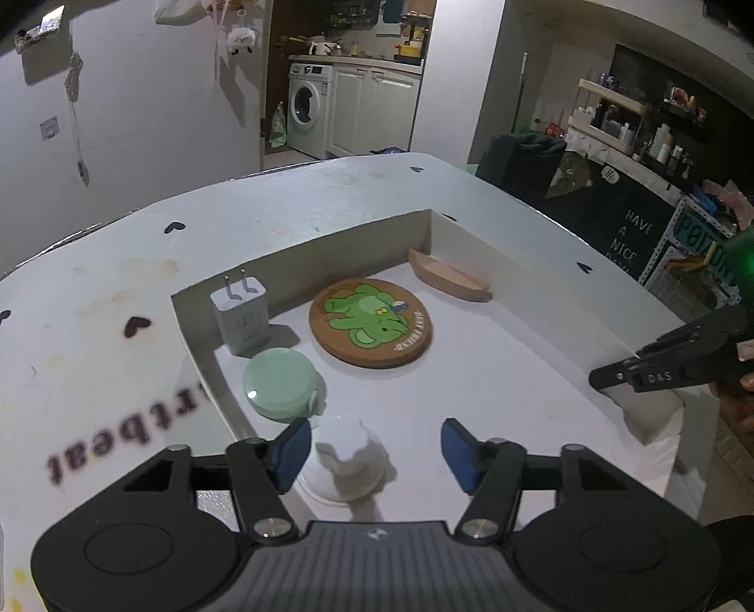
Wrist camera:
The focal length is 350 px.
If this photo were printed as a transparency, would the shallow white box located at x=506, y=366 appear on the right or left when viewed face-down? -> left
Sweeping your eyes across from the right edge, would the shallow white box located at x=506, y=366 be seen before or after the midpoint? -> before
